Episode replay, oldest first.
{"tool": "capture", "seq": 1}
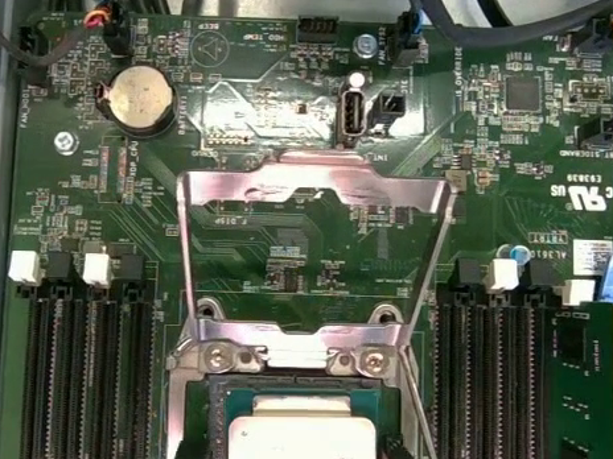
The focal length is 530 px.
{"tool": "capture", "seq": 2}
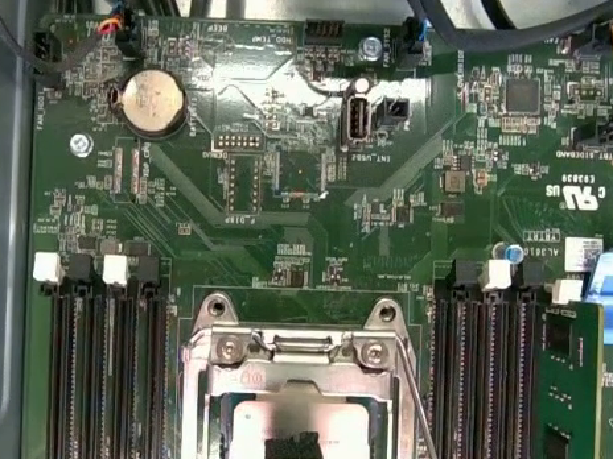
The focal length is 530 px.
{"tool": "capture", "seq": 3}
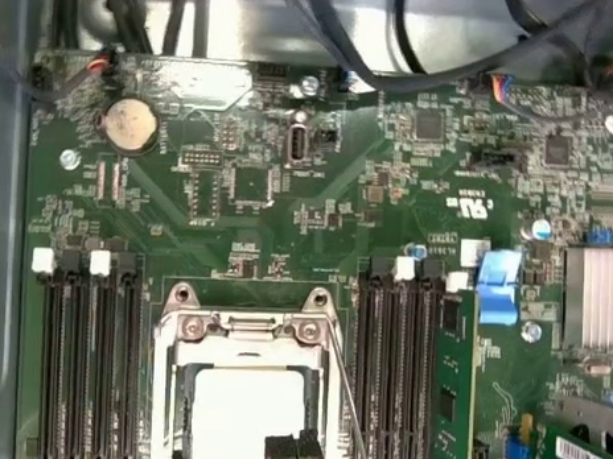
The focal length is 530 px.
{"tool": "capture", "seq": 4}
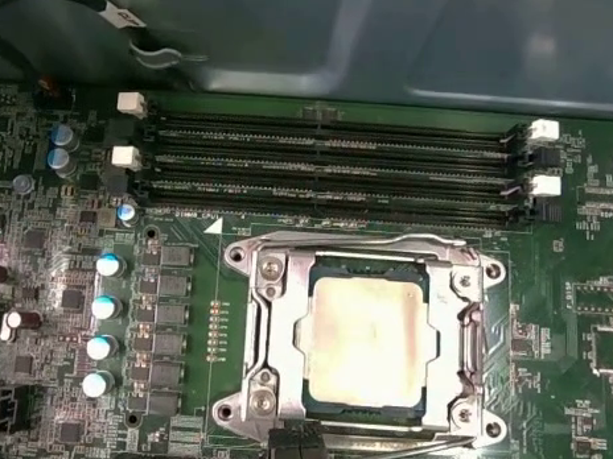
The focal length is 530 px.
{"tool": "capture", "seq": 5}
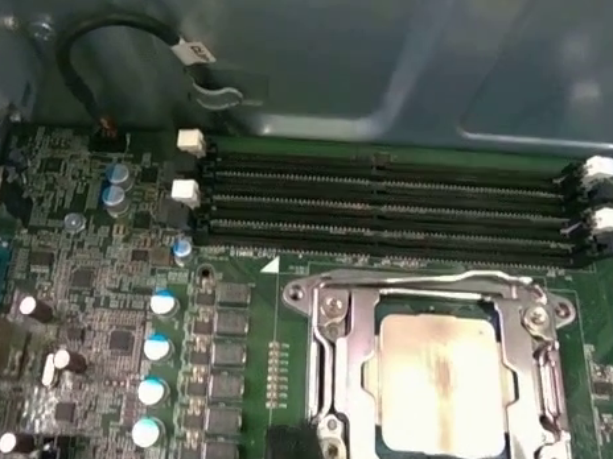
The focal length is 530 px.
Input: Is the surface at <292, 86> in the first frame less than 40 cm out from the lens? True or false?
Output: true
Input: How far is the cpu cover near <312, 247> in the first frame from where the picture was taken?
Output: 16.5 cm
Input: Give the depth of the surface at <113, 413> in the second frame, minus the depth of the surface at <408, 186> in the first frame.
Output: 4.5 cm
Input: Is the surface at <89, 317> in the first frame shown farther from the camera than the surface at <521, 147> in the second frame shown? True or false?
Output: false
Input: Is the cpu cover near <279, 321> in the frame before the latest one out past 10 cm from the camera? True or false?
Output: true
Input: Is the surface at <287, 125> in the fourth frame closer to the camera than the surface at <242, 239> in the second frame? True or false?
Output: false
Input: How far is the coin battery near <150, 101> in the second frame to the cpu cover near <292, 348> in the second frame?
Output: 9.1 cm
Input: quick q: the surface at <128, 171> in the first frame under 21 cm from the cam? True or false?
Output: true
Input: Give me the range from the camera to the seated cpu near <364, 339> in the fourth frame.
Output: 18.1 cm
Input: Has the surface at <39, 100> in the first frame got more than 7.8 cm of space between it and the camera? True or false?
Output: true
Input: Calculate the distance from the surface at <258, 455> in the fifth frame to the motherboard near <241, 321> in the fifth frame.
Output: 4.3 cm
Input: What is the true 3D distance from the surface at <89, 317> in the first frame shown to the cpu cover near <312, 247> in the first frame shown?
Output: 7.1 cm
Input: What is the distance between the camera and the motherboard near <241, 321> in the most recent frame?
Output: 17.2 cm
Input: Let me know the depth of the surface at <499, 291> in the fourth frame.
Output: 19.7 cm
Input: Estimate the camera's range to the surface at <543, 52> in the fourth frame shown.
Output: 17.3 cm
